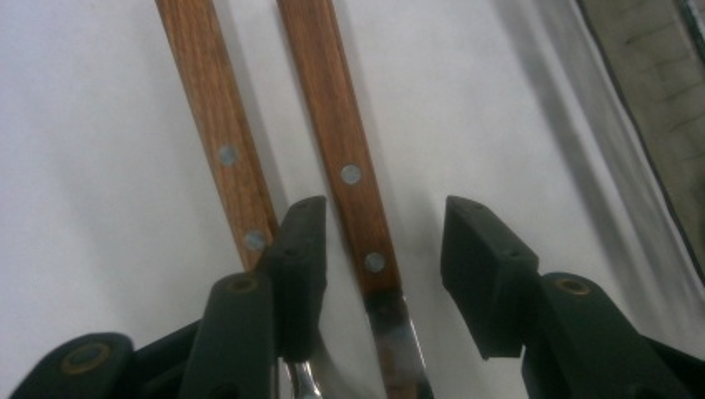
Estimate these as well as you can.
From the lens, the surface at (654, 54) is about 10 centimetres away.
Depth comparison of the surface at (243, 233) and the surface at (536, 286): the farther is the surface at (243, 233).
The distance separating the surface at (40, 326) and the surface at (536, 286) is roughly 15 centimetres.
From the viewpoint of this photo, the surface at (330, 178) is 11 centimetres away.
